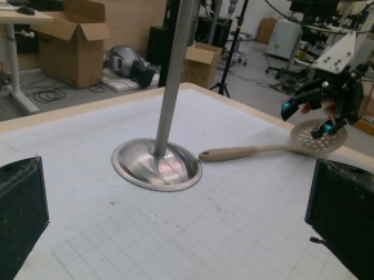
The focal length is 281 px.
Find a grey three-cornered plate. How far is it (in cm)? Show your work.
Pixel: (341, 54)
Endpoints: (324, 70), (355, 36)
Span in pixels = sqrt((355 - 324)**2 + (70 - 36)**2) = 46 px
Physical span ~ 7.4 cm
Distance = focal length * physical span / span in pixels = 281 * 7.4 / 46 = 45.2 cm
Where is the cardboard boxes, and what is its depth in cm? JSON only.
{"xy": [71, 49], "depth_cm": 221.4}
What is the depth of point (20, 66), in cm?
247.3
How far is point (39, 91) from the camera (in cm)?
221.5
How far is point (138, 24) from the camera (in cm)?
316.6
